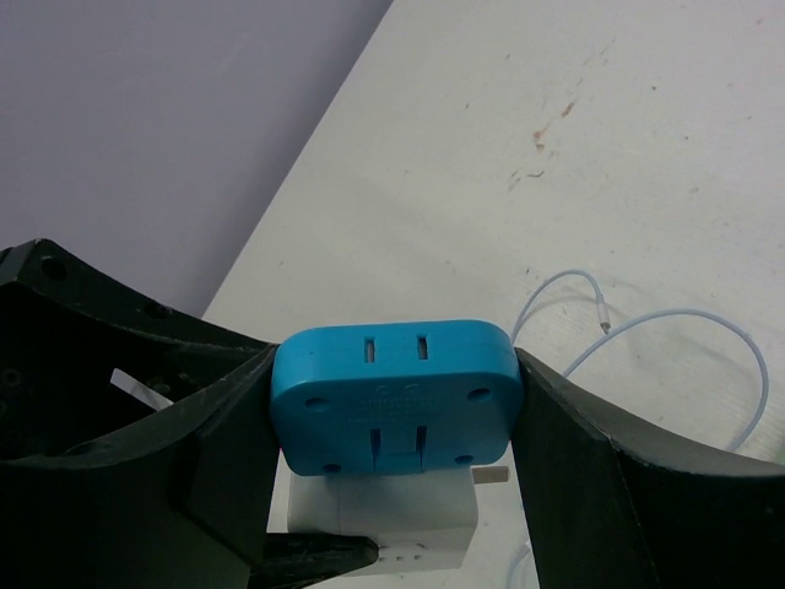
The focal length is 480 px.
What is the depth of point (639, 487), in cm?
6.8
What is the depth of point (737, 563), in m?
0.053
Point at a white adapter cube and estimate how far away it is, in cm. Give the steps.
Position in the image: (418, 518)
Edges: (288, 526), (477, 519)
Apparent size = √((477 − 288)² + (526 − 519)²) = 189 px
Actual size ≈ 5.7 cm
Depth = focal length × actual size ÷ apparent size = 480 × 5.7 ÷ 189 = 14.5 cm
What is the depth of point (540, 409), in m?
0.115
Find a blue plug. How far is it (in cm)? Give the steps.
Position in the image: (396, 398)
Edges: (271, 405), (522, 392)
Apparent size = √((522 − 271)² + (405 − 392)²) = 251 px
Actual size ≈ 6.2 cm
Depth = focal length × actual size ÷ apparent size = 480 × 6.2 ÷ 251 = 11.9 cm
